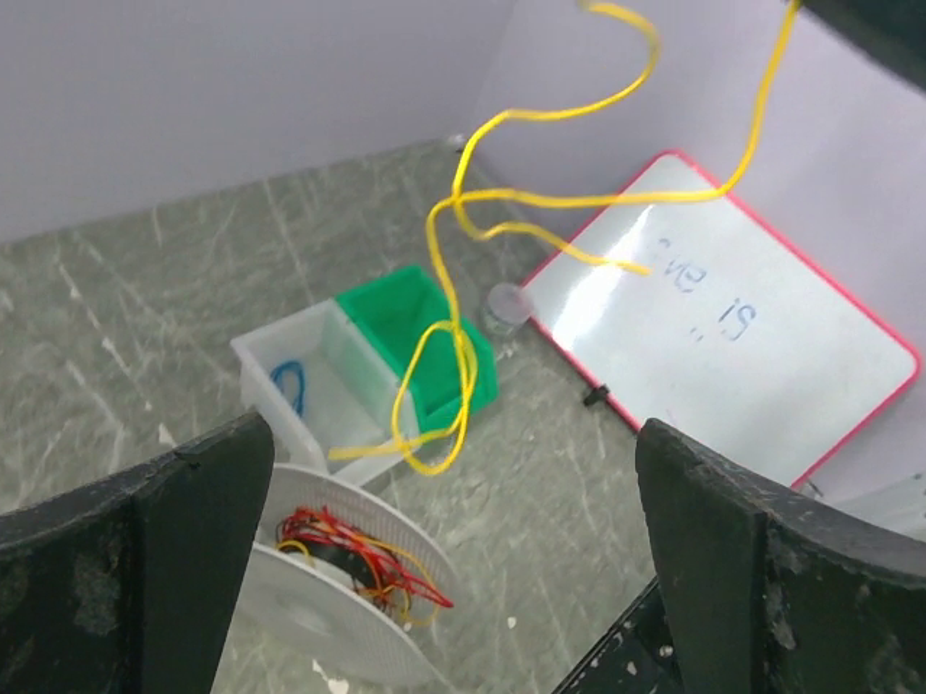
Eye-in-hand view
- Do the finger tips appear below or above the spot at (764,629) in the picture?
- above
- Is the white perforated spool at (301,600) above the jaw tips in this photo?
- no
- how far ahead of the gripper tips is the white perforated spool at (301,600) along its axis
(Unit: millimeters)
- 62 millimeters
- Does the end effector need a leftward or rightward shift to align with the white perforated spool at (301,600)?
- left
